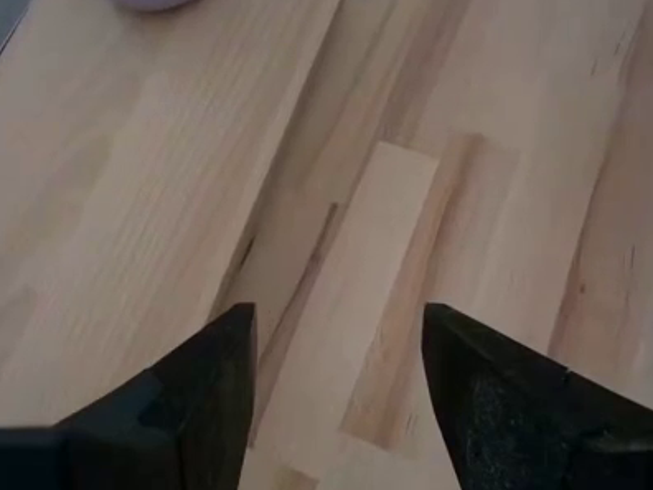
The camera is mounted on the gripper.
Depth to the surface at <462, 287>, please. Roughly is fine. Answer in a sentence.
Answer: Judging by eye, the surface at <462, 287> is 32 cm from the camera.
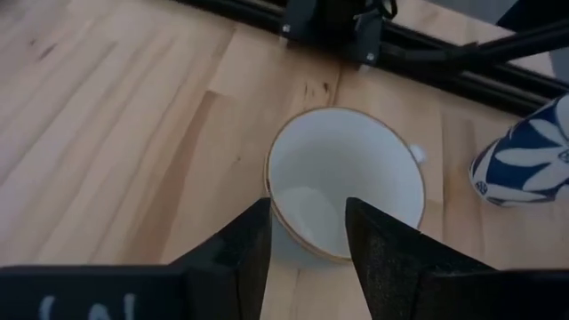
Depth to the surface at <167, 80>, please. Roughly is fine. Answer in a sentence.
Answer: Judging by eye, the surface at <167, 80> is 31 cm from the camera.
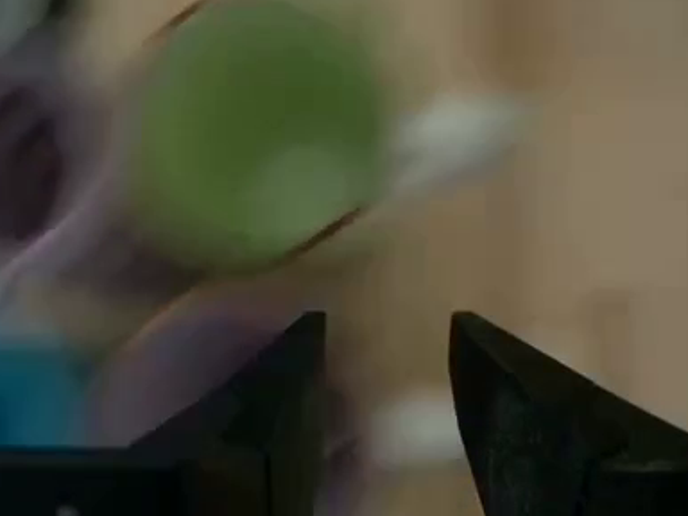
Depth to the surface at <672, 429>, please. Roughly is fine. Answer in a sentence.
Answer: Judging by eye, the surface at <672, 429> is 6 cm from the camera.
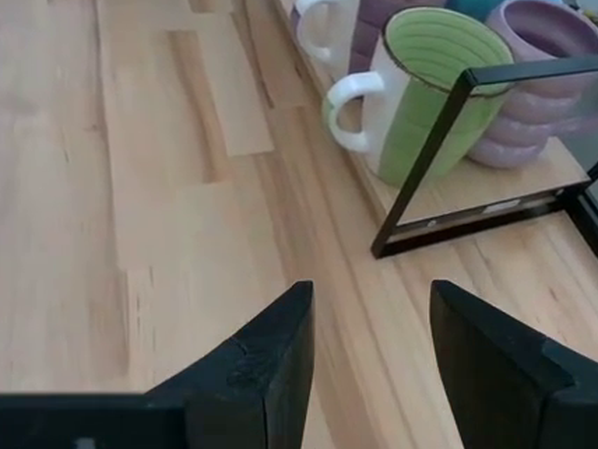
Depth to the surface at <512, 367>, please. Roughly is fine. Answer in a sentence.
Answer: Judging by eye, the surface at <512, 367> is 7 cm from the camera.
